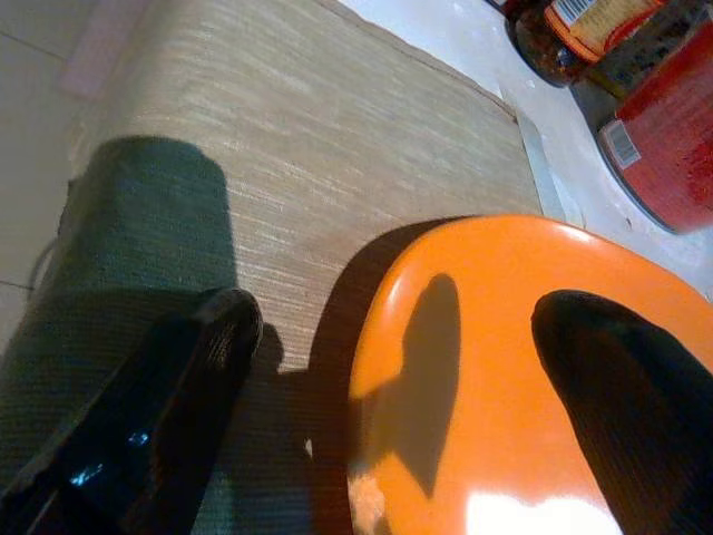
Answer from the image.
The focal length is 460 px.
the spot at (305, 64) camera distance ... 17 cm
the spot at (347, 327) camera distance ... 13 cm
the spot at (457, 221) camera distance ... 16 cm
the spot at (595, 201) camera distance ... 27 cm
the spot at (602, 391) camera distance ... 8 cm
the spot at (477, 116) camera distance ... 23 cm
